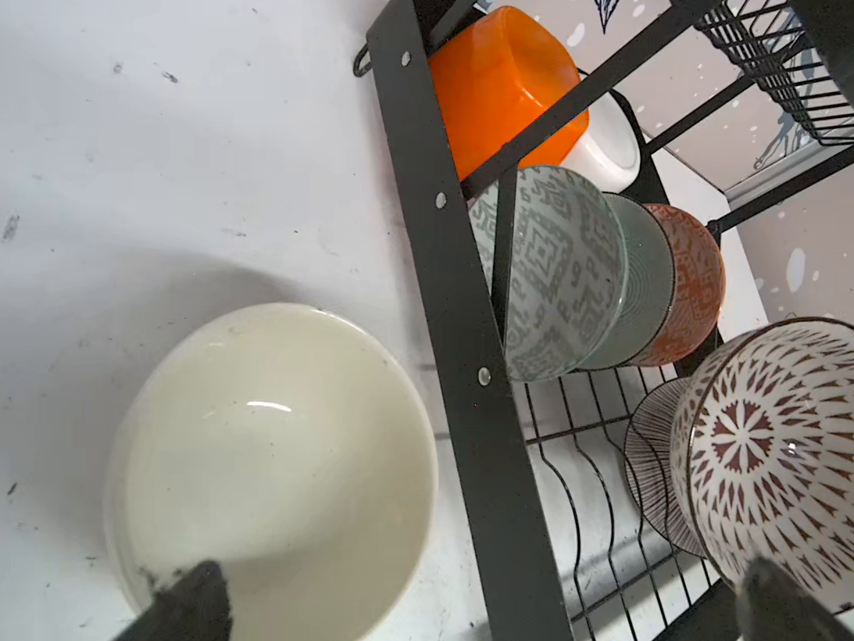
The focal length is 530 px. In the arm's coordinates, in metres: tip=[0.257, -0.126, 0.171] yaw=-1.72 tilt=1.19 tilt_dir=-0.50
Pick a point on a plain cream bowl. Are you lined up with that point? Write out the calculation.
Plain cream bowl: pixel (270, 473)
Going straight down, the gripper lands at: (188, 626)
Error right in the picture ≈ 0.018 m
Error up in the picture ≈ 0.054 m
Picture right, in the arm's axes = (cos(yaw), sin(yaw)) = (cos(-1.72), sin(-1.72)) = (-0.149, -0.989)
Picture up, in the arm's axes = (-sin(yaw), cos(yaw)) = (0.989, -0.149)
Move = error right · picture right + error up · picture up = 0.018 · (-0.149, -0.989) + 0.054 · (0.989, -0.149) = (0.051, -0.026) m
Goal = tip + move = (0.257, -0.126) + (0.051, -0.026) = (0.308, -0.152) m
Length of the move = √(0.051² + (-0.026)²) = 0.057 m
Lined up (within 0.02 m)? 0.057 ≥ 0.02, so no
